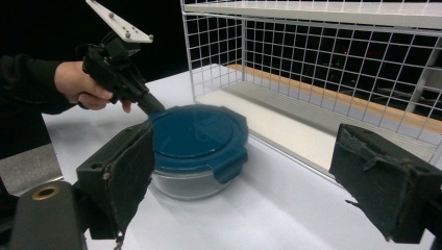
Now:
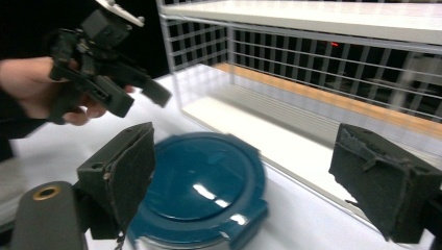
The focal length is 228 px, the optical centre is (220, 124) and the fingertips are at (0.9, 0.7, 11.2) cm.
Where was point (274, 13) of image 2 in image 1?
[284, 7]
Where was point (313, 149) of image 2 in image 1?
[315, 135]
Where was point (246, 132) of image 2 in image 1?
[254, 120]
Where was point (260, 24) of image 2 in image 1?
[270, 17]
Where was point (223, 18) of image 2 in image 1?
[236, 12]
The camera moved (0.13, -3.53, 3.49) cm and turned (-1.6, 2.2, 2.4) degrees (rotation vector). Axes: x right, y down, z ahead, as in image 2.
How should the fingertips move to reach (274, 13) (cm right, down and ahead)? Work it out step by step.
Match in image 1: (284, 7)
Lens distortion: small
Corrected for the turn = (284, 7) rotated by (1.6, -2.2, -2.4) degrees = (270, -2)
Shift in y = -2 - 13 = -15 px
Pixels from centre = -2 - 124 = -126 px
Depth = (focal length × move down - pixels from centre × move ahead) / shift = (228 × (-3.53) - (-126) × 3.49) / (-15) = (-804.84 - (-439.74)) / (-15) = -365.1 / (-15) = 24.3 cm
Right of the camera ≈ 5.8 cm
Down from the camera ≈ -12.0 cm
From the fingertips = (right, down, depth) - fingertips = (5.8, -12.0, 24.3) - (0.9, 0.7, 11.2) = (4.9, -12.7, 13.1) cm
Is that point where the fingertips would close? no
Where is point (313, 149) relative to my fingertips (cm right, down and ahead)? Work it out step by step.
Match in image 1: (315, 135)
Lens distortion: small
Corrected for the turn = (315, 135) rotated by (1.6, -2.2, -2.4) degrees = (305, 125)
Shift in y = 125 - 149 = -24 px
Pixels from centre = 125 - 124 = 1 px
Depth = (focal length × move down - pixels from centre × move ahead) / shift = (228 × (-3.53) - 1 × 3.49) / (-24) = (-804.84 - 3.49) / (-24) = -808.33 / (-24) = 33.7 cm
Right of the camera = (x - centre x) × depth / focal length = (313 - 220) × 33.7 / 228 = 13.7 cm
Down from the camera = (y - centre y) × depth / focal length = (149 - 124) × 33.7 / 228 = 3.7 cm
From the fingertips = (right, down, depth) - fingertips = (13.7, 3.7, 33.7) - (0.9, 0.7, 11.2) = (12.8, 3.0, 22.5) cm
Is that point where the fingertips would close? no
